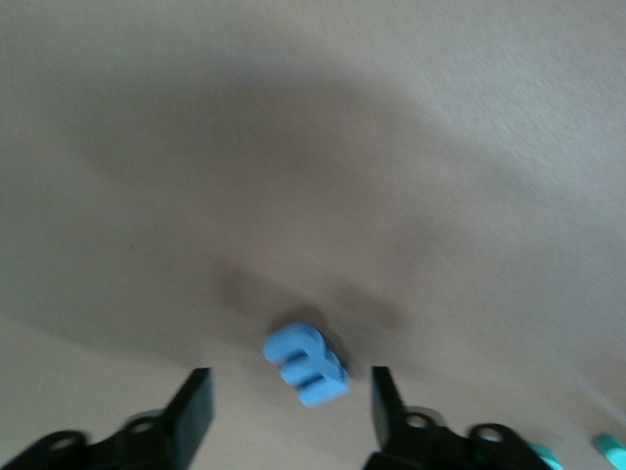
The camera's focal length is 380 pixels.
Depth comparison between the surface at (475, 208) and the surface at (158, 443): which is farther?
The surface at (475, 208).

how much farther is the surface at (333, 391) compared to the surface at (497, 96)
0.041 m.

How far is the surface at (309, 442) to the surface at (235, 386)?
0.048 m.

What is the distance between the camera and the surface at (309, 442)?
0.188 m.

Is the surface at (489, 386) at less than 0.41 m from the camera? Reply YES or NO.
YES.

please estimate depth for the surface at (235, 386)
0.179 m.

